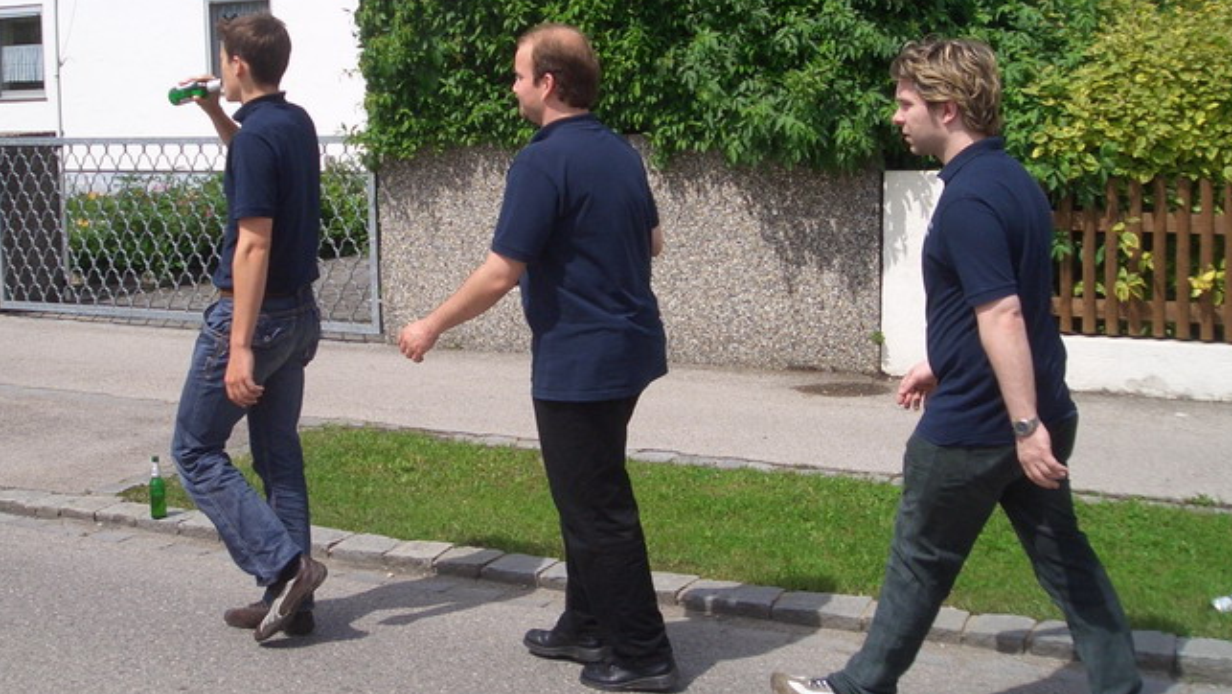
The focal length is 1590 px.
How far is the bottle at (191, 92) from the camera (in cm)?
479.9
